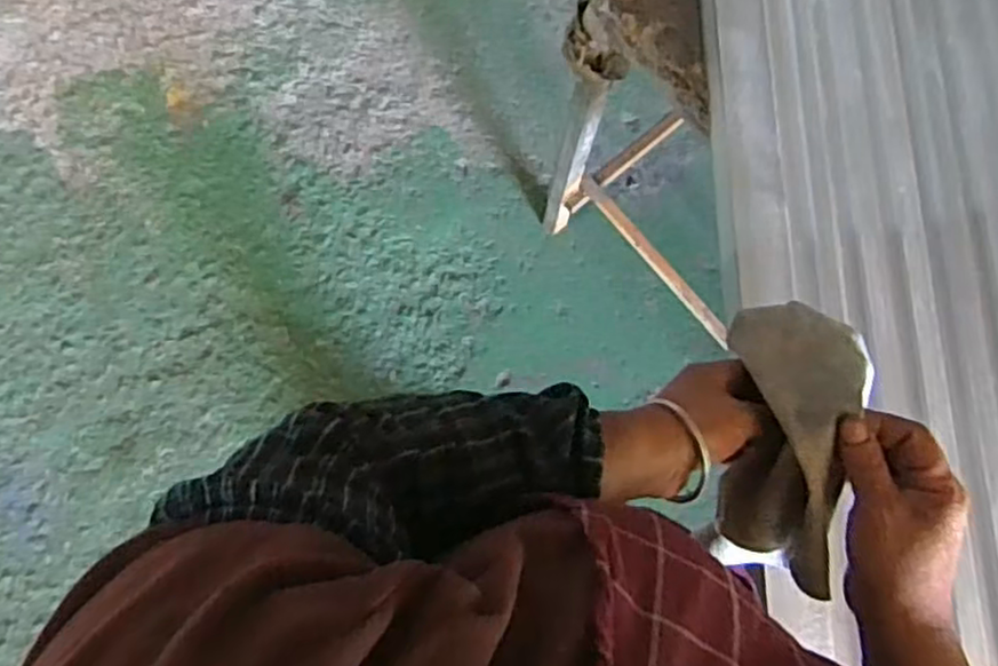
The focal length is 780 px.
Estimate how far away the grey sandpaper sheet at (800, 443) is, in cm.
49.6
